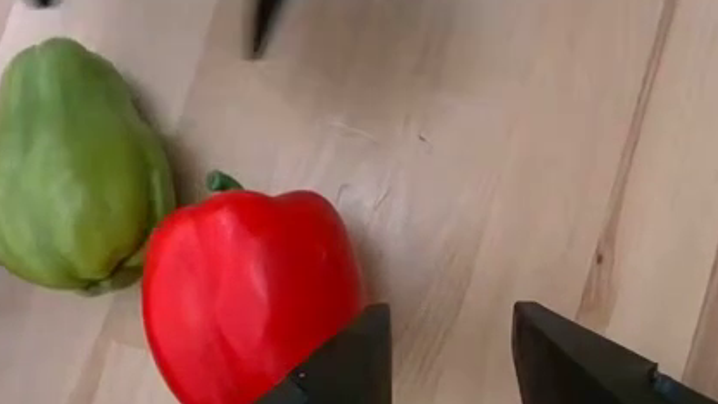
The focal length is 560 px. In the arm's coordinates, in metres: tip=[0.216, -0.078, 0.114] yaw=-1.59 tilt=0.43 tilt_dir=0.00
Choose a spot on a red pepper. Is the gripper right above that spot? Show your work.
Red pepper: pixel (251, 280)
Where the gripper would land: (424, 307)
Error right in the image ≈ -0.055 m
Error up in the image ≈ 0.011 m
Image right, in the arm's axes = (cos(yaw), sin(yaw)) = (cos(-1.59), sin(-1.59)) = (-0.019, -1.000)
Image up, in the arm's axes = (-sin(yaw), cos(yaw)) = (1.000, -0.019)
Move = error right · image right + error up · image up = -0.055 · (-0.019, -1.000) + 0.011 · (1.000, -0.019) = (0.012, 0.055) m
Target = tip + move = (0.216, -0.078) + (0.012, 0.055) = (0.228, -0.023) m
Length of the move = √(0.012² + 0.055²) = 0.056 m
Lined up (within 0.02 m)? 0.056 ≥ 0.02, so no
